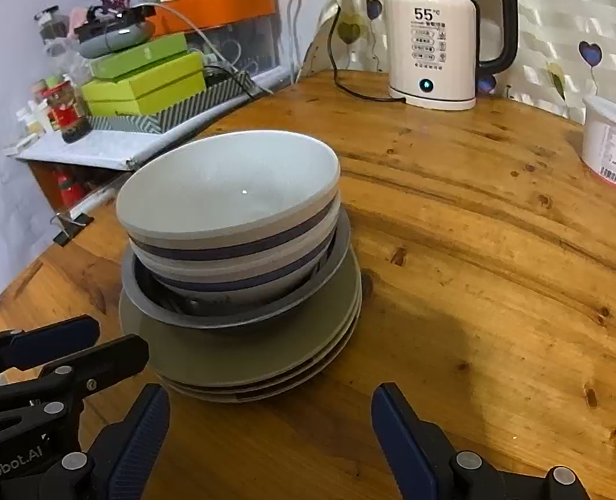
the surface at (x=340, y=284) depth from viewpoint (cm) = 20
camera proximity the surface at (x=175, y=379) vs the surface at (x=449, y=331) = surface at (x=175, y=379)
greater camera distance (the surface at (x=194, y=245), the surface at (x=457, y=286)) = surface at (x=457, y=286)
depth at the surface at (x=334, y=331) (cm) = 18
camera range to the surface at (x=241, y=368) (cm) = 16
